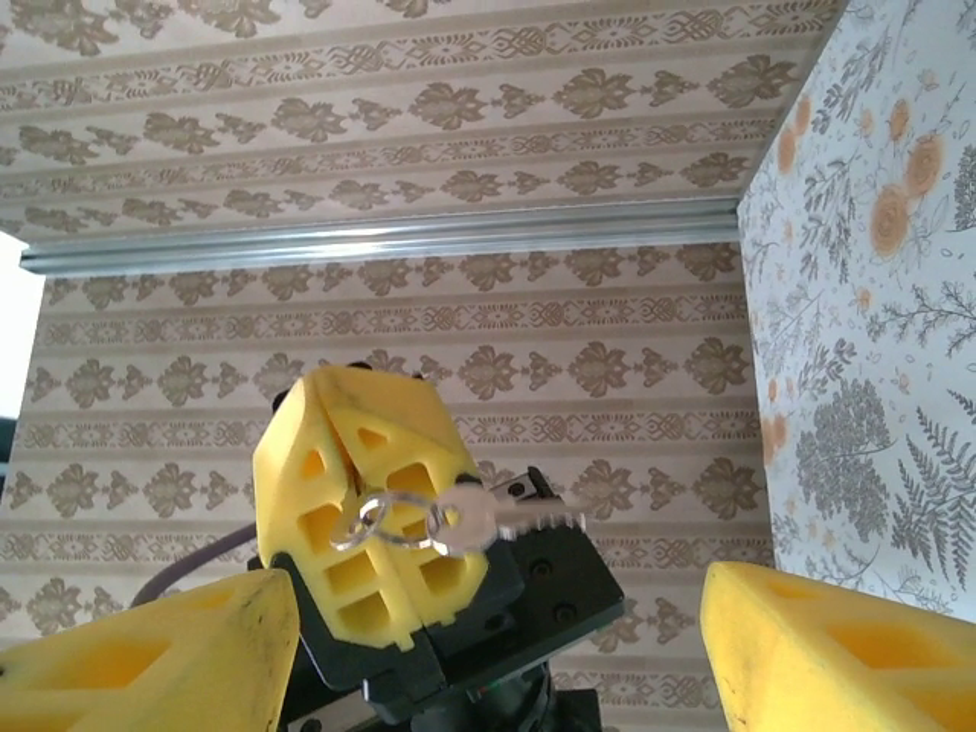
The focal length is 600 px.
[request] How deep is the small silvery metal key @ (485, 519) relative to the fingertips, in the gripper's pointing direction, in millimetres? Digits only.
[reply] 34
